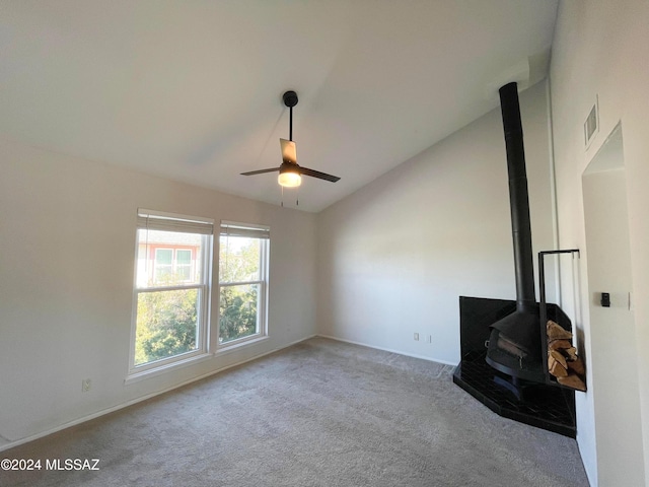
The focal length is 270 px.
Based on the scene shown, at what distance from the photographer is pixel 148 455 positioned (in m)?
2.04

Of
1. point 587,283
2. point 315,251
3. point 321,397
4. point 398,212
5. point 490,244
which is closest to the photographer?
point 587,283

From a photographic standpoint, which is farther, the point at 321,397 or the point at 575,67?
the point at 321,397

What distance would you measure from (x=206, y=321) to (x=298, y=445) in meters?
2.01

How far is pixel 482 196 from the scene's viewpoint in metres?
3.64

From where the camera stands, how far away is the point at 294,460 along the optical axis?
6.59 ft

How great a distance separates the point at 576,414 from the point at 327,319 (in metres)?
3.61

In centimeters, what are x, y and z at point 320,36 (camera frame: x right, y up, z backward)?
(-3, 165, -215)

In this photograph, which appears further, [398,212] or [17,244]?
[398,212]

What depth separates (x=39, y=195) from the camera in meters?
2.28

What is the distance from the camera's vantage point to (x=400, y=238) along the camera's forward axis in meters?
4.37

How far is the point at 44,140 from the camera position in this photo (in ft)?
7.34

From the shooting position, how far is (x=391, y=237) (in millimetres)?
4453

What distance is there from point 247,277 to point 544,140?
430 cm

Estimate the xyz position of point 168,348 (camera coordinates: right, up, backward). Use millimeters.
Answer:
(-1847, -1245, -3203)

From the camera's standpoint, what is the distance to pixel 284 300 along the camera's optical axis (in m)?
4.64

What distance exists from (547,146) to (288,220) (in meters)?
3.72

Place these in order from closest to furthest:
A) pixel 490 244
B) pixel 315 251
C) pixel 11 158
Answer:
pixel 11 158, pixel 490 244, pixel 315 251

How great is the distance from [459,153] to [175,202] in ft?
12.5

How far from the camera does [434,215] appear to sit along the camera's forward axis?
404 cm

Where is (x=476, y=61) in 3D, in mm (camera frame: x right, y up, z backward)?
(1473, 1769, -2623)

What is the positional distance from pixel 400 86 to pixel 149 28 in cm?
216

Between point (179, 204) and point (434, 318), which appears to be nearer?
point (179, 204)
